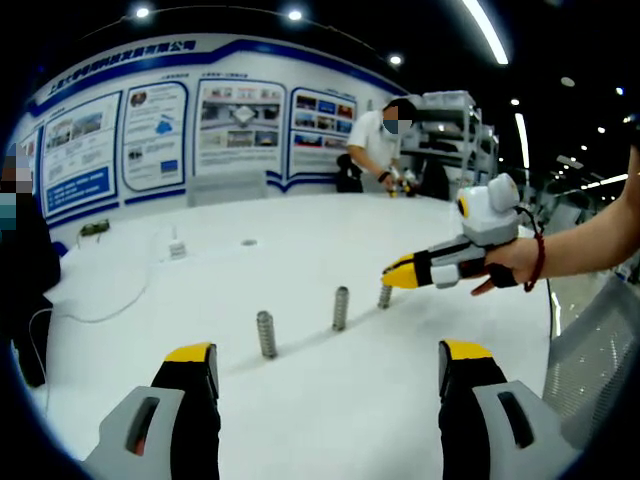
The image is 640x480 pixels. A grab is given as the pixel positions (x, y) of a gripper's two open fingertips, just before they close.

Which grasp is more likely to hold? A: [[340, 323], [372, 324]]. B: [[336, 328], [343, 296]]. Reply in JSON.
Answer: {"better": "B", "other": "misses"}

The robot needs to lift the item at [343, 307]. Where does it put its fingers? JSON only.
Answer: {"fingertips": [[323, 321], [353, 302]]}

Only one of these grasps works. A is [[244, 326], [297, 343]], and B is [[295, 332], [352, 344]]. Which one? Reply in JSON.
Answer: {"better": "A", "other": "misses"}

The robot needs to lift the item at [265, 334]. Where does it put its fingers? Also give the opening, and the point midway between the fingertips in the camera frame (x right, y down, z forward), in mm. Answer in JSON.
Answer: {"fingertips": [[243, 341], [289, 332]], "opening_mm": 47, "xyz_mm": [-56, 90, 188]}

